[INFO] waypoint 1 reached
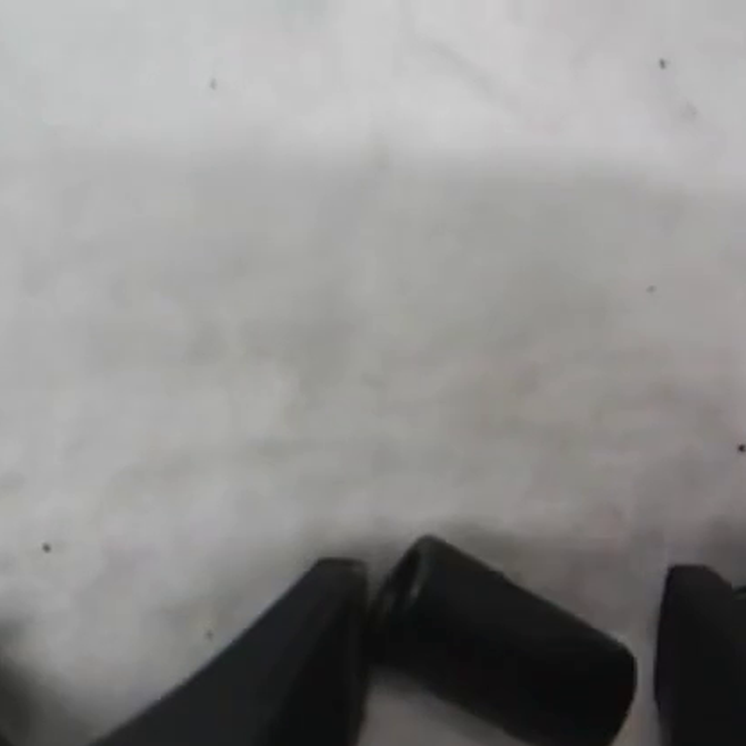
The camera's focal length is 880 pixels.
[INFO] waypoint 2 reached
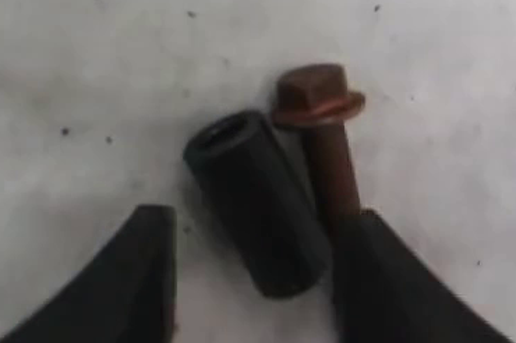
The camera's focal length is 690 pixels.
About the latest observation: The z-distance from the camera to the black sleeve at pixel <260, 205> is 13 centimeters.
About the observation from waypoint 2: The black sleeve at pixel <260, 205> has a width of 2 centimeters.
